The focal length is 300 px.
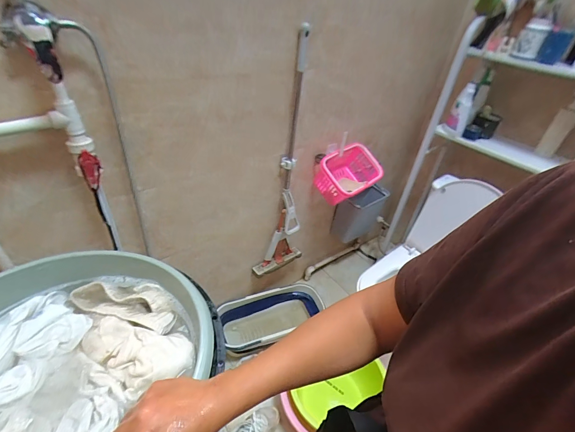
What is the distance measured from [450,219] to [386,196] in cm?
32.3

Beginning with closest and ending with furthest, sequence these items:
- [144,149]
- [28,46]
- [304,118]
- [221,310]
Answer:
1. [28,46]
2. [144,149]
3. [304,118]
4. [221,310]

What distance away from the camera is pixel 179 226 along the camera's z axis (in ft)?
3.407

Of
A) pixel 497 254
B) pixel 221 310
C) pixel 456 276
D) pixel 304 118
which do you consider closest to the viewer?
pixel 497 254

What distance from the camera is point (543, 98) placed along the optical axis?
48.14 inches

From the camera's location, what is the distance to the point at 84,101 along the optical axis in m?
0.659

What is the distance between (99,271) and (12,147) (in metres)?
0.358

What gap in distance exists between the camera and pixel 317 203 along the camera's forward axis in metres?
1.447

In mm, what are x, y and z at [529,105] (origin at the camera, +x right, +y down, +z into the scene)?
(1002, -457, 1237)

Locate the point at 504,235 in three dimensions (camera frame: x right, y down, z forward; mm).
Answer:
(172, 15, 236)

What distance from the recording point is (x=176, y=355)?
1.508ft

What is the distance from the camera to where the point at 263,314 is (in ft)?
5.070

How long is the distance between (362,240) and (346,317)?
5.246ft

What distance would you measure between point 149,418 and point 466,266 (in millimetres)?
345

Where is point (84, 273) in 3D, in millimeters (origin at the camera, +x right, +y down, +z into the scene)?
(-369, 105, 545)

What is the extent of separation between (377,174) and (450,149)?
1.819 feet

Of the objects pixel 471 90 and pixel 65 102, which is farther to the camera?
pixel 471 90

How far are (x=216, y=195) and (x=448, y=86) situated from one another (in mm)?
1050

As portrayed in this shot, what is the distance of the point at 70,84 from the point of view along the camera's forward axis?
62.8 cm

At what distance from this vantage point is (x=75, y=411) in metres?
0.402

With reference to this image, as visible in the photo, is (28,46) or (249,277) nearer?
(28,46)

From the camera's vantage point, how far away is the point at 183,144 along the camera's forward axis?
0.879 metres
